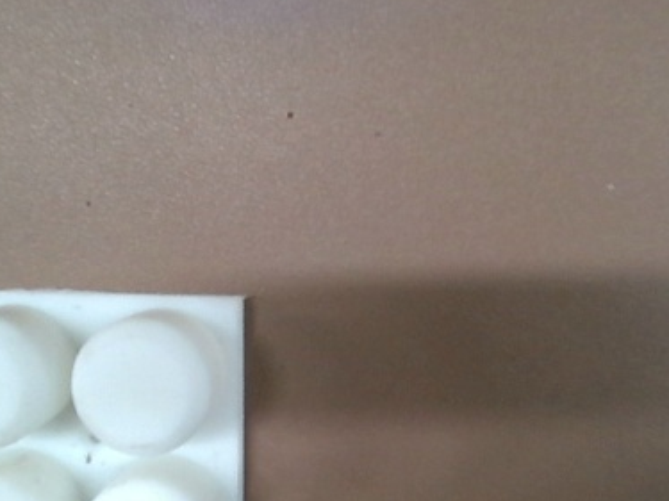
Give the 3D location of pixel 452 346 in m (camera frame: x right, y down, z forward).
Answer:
(0.025, 0.020, 0.145)

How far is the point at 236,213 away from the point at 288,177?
0.013 m

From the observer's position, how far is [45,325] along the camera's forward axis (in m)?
0.137

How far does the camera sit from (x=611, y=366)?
0.144 m

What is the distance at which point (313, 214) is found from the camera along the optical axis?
145 mm

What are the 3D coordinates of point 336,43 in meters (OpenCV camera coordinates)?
(0.000, -0.042, 0.144)

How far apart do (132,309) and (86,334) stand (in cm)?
1.1

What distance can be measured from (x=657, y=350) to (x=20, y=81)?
0.473ft

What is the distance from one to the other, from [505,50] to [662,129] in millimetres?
36

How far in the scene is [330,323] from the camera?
145mm

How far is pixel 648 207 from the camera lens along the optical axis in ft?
0.468

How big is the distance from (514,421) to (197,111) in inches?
3.66

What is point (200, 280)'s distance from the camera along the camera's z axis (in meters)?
0.146

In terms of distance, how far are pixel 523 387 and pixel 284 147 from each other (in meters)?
0.071

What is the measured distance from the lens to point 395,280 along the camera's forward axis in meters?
0.144

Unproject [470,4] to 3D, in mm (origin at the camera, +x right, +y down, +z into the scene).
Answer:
(27, -49, 143)

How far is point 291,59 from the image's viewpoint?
14.4 cm

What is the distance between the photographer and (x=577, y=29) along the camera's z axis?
0.142 m
